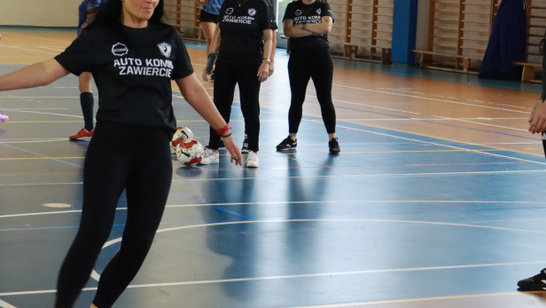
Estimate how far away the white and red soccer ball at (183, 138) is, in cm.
955.5
